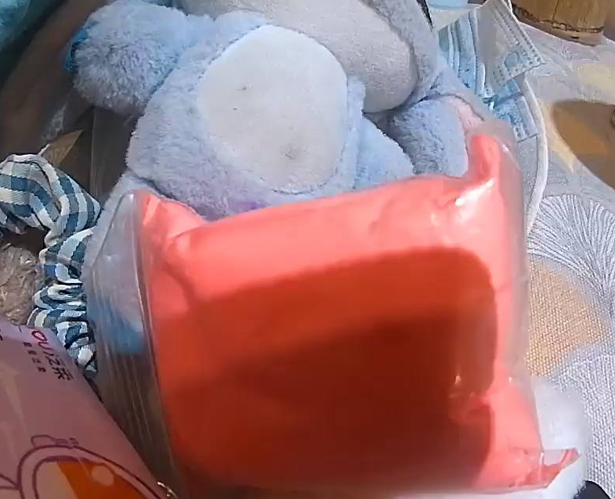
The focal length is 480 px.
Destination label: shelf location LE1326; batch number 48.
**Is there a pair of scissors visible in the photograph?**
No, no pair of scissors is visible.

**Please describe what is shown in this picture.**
A coral-coloured, soft-looking block in a clear plastic bag lies in front of a light blue plush toy, with a checked scrunchie, a pink package and a patterned cloth nearby.

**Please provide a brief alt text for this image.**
Bagged coral block beside a plush toy

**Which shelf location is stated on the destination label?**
Shelf location LE1326

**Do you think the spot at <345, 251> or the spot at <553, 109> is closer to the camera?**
The spot at <345, 251>.

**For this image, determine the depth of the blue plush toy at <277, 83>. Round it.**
0.09 m.

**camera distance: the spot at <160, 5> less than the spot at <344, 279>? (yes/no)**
No.

